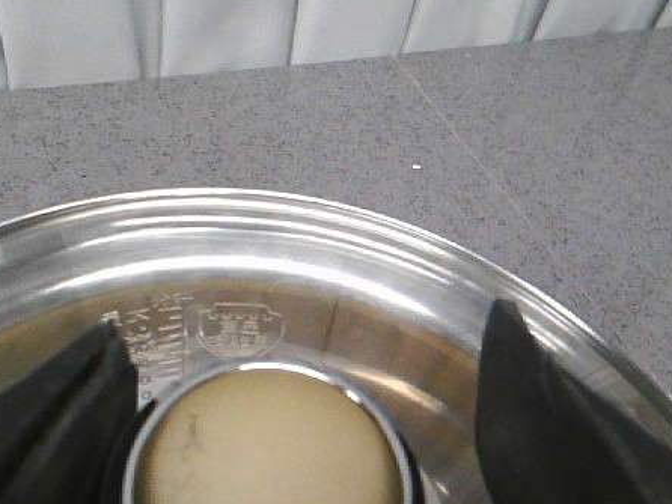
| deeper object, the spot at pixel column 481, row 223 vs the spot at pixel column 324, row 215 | The spot at pixel column 481, row 223 |
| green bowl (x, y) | No green bowl visible |
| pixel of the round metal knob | column 268, row 486 |
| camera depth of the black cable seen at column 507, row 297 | Can't see any black cable |
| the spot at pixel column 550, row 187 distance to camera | 0.48 metres |
